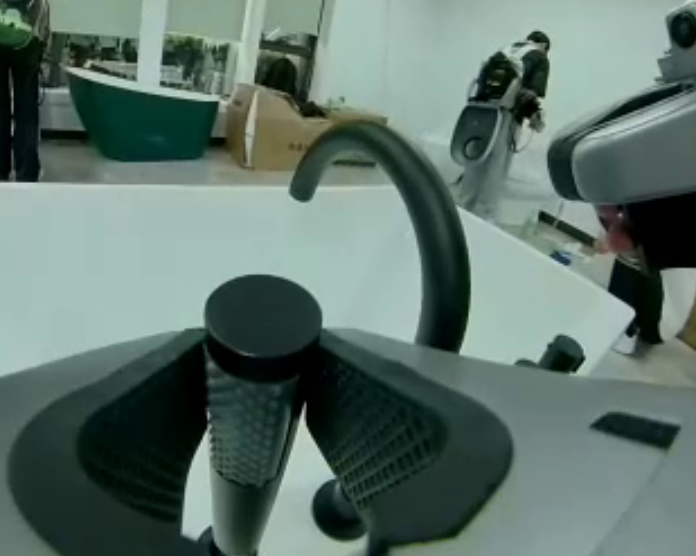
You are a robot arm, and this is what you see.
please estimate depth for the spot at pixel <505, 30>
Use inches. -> 111 inches
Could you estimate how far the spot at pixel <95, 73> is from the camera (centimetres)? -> 181 centimetres
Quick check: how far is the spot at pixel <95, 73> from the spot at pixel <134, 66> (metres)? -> 0.44 metres
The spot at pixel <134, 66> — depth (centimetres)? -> 214 centimetres
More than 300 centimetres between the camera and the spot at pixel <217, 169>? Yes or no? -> no
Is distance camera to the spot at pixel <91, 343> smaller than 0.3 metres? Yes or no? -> no
